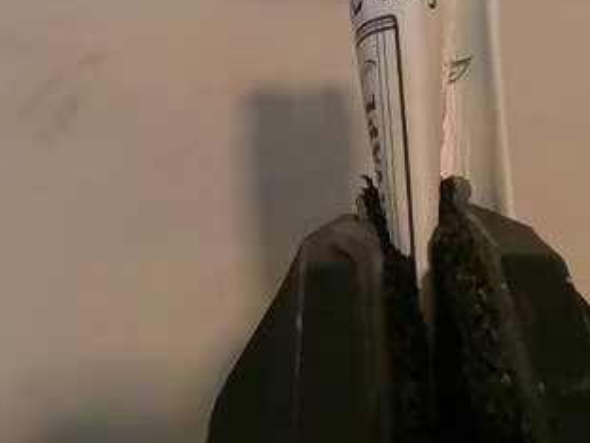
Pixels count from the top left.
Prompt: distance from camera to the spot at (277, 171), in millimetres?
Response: 144

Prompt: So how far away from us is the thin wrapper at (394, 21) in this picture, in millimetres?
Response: 95

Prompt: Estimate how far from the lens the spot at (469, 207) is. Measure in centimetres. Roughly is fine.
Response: 9

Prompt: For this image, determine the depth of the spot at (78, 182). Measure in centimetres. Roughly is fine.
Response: 14

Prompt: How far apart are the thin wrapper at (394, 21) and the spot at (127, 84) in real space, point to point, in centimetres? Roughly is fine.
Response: 7

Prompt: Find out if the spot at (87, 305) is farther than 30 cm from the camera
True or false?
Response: False

